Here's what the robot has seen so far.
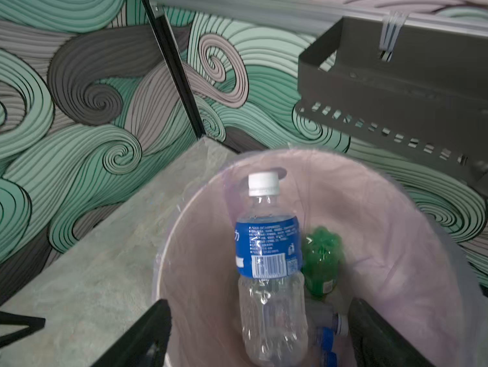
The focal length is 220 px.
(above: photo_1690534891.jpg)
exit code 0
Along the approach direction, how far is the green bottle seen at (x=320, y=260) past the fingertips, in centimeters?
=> Approximately 19.4 centimeters
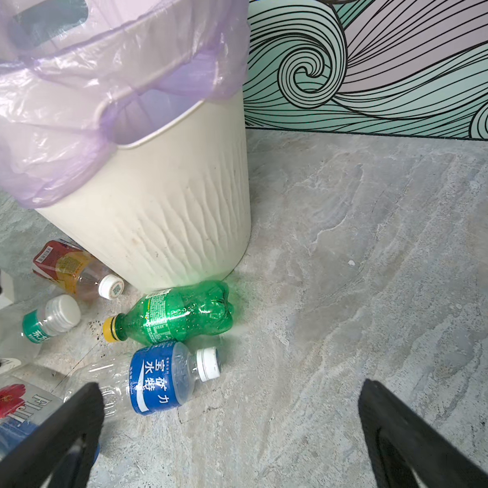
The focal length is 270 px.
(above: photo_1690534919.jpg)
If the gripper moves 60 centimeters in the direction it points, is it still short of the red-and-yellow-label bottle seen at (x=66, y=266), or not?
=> No
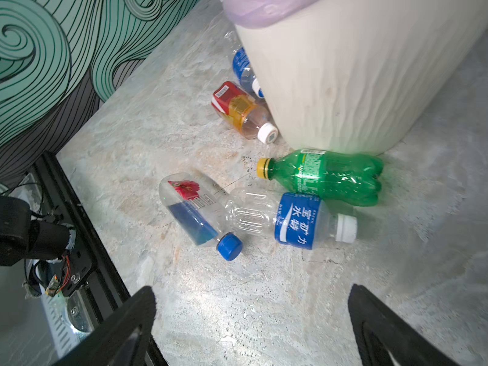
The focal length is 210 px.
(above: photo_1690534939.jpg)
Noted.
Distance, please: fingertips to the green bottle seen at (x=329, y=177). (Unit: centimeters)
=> Approximately 19.2 centimeters
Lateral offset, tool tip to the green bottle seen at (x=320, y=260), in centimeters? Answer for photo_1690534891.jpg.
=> Right by 10.1 centimeters
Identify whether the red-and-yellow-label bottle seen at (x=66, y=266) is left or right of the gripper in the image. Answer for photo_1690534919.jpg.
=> Left
